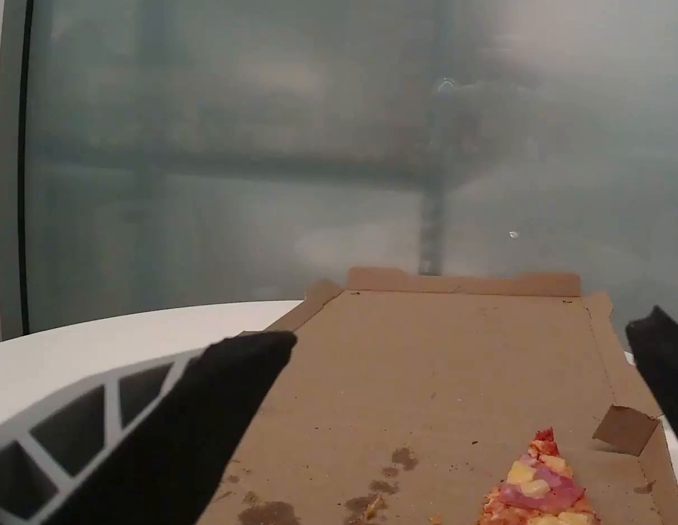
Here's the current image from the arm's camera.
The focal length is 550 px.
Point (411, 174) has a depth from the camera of 0.953 m.
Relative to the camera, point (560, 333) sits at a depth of 0.724 m.
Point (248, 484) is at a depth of 0.432 m.
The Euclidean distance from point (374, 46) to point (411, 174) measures 0.236 m.
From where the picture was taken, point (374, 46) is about 0.932 m away.
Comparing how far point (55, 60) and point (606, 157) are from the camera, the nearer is point (606, 157).
